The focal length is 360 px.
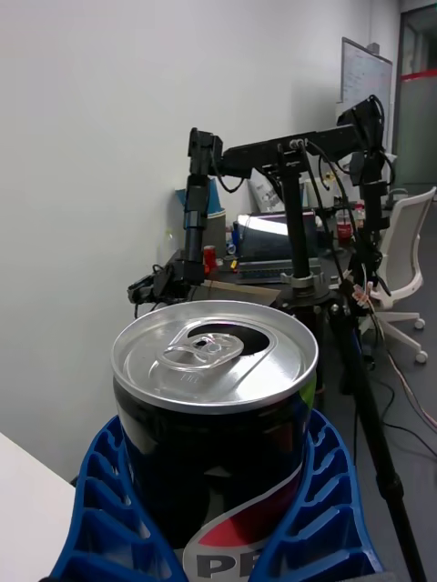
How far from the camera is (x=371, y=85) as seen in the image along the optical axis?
3297 millimetres

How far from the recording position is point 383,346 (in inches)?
86.40

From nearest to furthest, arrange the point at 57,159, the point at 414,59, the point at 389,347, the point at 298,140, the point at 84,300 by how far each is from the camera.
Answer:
the point at 298,140 < the point at 57,159 < the point at 84,300 < the point at 389,347 < the point at 414,59

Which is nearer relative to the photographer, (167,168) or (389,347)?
(167,168)

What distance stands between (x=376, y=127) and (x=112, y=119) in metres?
1.13

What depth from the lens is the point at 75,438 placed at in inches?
56.99

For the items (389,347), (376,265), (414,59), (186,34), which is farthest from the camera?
(414,59)

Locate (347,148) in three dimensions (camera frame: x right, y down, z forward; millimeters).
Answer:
(216, -237, 579)

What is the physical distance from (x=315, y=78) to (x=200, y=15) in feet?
5.15

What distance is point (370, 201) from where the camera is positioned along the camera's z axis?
65.5 centimetres

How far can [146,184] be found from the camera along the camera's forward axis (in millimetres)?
1586

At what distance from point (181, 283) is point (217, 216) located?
1156 mm

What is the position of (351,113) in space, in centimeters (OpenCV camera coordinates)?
(23.4, -30.9, 60.5)

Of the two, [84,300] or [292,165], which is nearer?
[292,165]

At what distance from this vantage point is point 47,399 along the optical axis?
4.348 ft

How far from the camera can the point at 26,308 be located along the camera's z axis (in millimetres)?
1218

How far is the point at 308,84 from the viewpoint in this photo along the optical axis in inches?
111.98

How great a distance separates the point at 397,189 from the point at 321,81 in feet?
11.55

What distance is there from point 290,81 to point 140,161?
1697 millimetres

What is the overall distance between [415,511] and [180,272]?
4.290ft

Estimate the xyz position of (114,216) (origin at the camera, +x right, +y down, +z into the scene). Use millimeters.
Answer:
(-413, -318, 1468)

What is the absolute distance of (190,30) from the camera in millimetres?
1690

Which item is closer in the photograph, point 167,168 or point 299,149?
point 299,149
